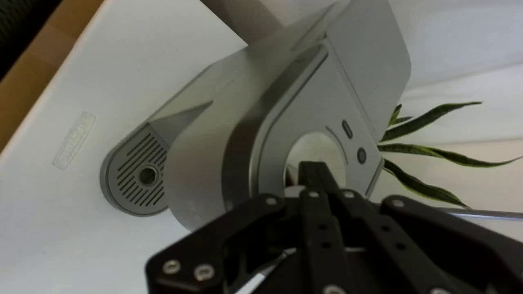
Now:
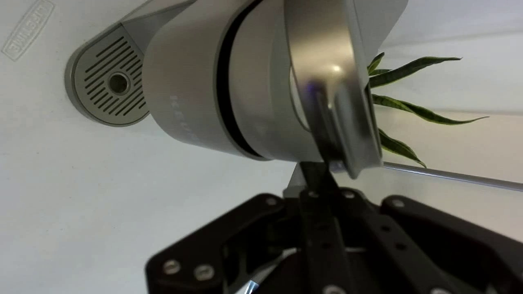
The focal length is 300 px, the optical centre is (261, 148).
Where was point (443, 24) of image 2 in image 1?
[456, 65]
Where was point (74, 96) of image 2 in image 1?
[108, 194]
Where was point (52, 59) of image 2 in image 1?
[89, 164]
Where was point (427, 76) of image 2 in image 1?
[452, 114]
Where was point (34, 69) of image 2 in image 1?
[74, 175]
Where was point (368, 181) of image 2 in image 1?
hidden
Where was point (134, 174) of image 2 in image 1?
hidden
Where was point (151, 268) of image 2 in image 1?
on the gripper
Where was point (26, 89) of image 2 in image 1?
[68, 194]
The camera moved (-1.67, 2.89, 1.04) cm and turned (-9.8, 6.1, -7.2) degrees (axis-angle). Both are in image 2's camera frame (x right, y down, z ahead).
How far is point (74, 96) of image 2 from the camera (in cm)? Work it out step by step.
Match in image 1: (108, 194)
Lens distortion: small
Without the rotation = (108, 194) rotated by (9.8, -6.1, 7.2) degrees = (65, 121)
Disparity in y = 121 - 96 = 25 px
Pixels from centre = 121 - 148 = -27 px
Depth = (focal length * move down - pixels from centre * move ahead) / disparity = (300 * 2.89 - (-27) * 1.04) / 25 = (867 - (-28.08)) / 25 = 895.08 / 25 = 35.8 cm
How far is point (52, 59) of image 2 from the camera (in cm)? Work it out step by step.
Match in image 1: (89, 164)
Lens distortion: small
Without the rotation = (89, 164) rotated by (9.8, -6.1, 7.2) degrees = (44, 86)
Disparity in y = 86 - 59 = 27 px
Pixels from centre = 86 - 148 = -62 px
Depth = (focal length * move down - pixels from centre * move ahead) / disparity = (300 * 2.89 - (-62) * 1.04) / 27 = (867 - (-64.48)) / 27 = 931.48 / 27 = 34.5 cm
